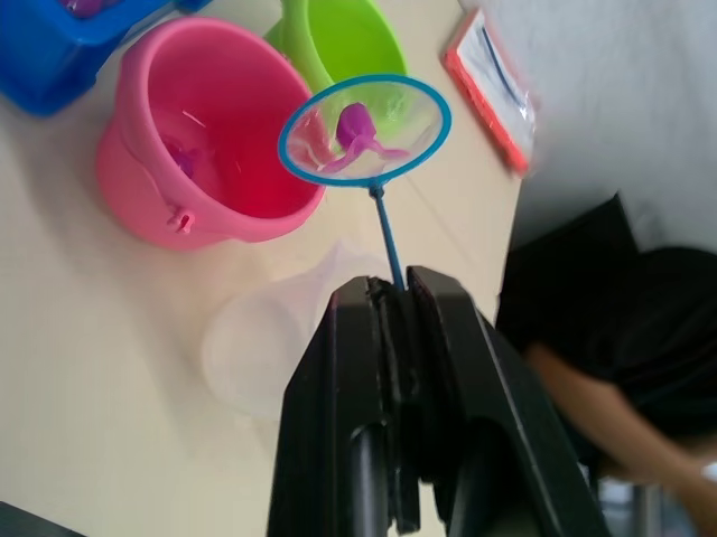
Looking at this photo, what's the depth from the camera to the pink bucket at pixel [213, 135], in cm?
About 27.3 centimetres
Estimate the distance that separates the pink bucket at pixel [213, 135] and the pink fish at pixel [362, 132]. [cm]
About 12.2 centimetres
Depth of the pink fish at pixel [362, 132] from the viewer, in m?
About 0.196 metres
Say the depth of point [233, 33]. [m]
About 0.211 metres
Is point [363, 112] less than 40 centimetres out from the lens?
Yes
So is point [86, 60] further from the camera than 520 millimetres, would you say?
No
